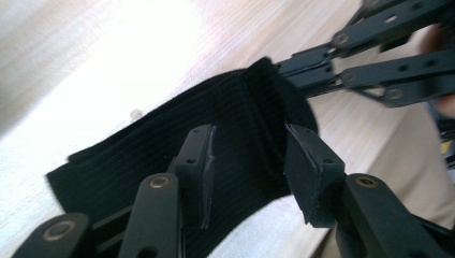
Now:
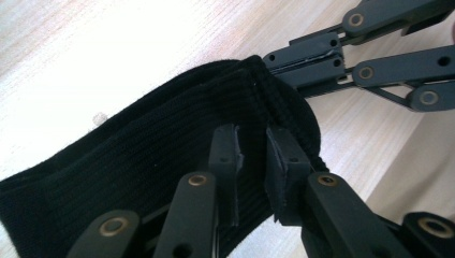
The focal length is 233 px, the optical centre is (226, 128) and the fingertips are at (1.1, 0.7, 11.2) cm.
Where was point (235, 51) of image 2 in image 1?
[244, 63]
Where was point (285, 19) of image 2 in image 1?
[284, 40]
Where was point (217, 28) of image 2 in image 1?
[229, 45]
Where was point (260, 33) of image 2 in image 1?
[264, 50]
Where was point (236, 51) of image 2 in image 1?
[245, 63]
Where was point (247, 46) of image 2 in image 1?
[254, 59]
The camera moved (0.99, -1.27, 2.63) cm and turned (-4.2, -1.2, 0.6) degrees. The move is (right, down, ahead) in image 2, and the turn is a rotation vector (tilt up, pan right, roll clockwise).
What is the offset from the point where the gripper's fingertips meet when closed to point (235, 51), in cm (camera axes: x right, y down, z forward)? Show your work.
In image 1: (244, 63)
Lens distortion: small
With the camera's turn undone = (244, 63) rotated by (4.2, 1.2, -0.6) degrees = (249, 44)
Shift in x = 249 - 235 = 14 px
Pixels from centre = 249 - 226 = 23 px
Depth = (focal length · move right - pixels from centre · move ahead) / shift = (233 · 0.99 - 23 · 2.63) / 14 = (230.67 - 60.49) / 14 = 170.18 / 14 = 12.2 cm
Right of the camera = (x - centre x) · depth / focal length = (235 - 226) · 12.2 / 233 = 0.5 cm
Down from the camera = (y - centre y) · depth / focal length = (51 - 128) · 12.2 / 233 = -4.0 cm
Offset = (right, down, depth) - fingertips = (0.5, -4.0, 12.2) - (1.1, 0.7, 11.2) = (-0.6, -4.7, 1.0) cm
Would the fingertips close on that exact spot? no
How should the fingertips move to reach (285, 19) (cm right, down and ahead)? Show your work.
In image 1: (284, 40)
Lens distortion: small
With the camera's turn undone = (284, 40) rotated by (4.2, 1.2, -0.6) degrees = (290, 19)
Shift in x = 290 - 285 = 5 px, too small to triangulate
Estimated depth ≈ 13.8 cm
Right of the camera = (x - centre x) · depth / focal length = (285 - 226) · 13.8 / 233 = 3.5 cm
Down from the camera = (y - centre y) · depth / focal length = (19 - 128) · 13.8 / 233 = -6.5 cm
Offset = (right, down, depth) - fingertips = (3.5, -6.5, 13.8) - (1.1, 0.7, 11.2) = (2.4, -7.2, 2.6) cm
Would the fingertips close on that exact spot? no
